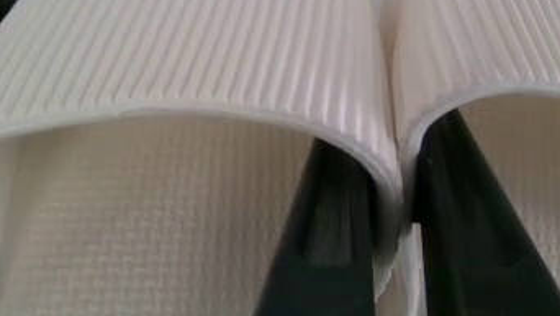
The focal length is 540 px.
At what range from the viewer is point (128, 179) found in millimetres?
154

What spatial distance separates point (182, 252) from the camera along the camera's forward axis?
0.15 m

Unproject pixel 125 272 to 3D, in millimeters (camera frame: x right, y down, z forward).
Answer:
(-38, 29, 143)

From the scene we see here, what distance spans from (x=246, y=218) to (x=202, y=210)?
0.041 feet

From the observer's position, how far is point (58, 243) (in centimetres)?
14.6

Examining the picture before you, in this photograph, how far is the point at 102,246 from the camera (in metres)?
0.15

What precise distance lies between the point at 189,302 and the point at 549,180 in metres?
0.10

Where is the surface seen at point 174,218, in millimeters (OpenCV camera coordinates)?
(-28, 16, 150)

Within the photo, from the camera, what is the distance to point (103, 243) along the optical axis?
14.7 centimetres

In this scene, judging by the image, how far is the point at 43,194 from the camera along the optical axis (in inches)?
5.90

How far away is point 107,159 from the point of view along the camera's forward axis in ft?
0.51

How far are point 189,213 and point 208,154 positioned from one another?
17 millimetres

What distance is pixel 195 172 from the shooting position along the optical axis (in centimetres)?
15.3

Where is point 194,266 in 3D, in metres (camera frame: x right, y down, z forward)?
(-0.021, 0.028, 0.143)

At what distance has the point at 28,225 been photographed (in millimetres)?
147
